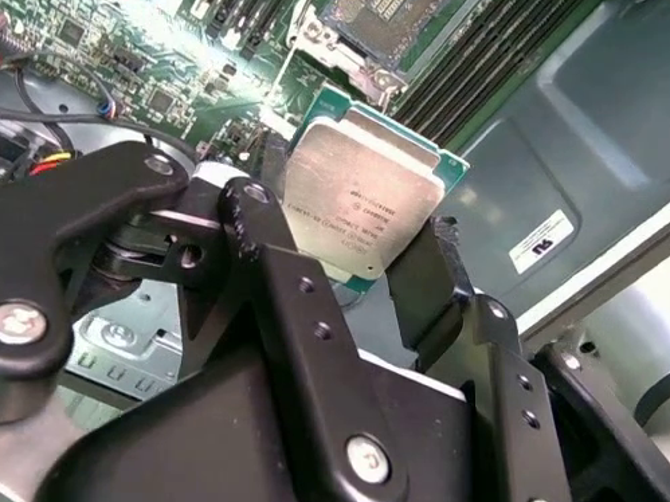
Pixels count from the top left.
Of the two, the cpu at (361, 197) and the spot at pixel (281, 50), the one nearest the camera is the cpu at (361, 197).
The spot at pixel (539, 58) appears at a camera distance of 29cm.
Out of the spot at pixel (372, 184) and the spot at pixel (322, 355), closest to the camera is the spot at pixel (322, 355).
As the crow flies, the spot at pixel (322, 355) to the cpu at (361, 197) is 7cm.
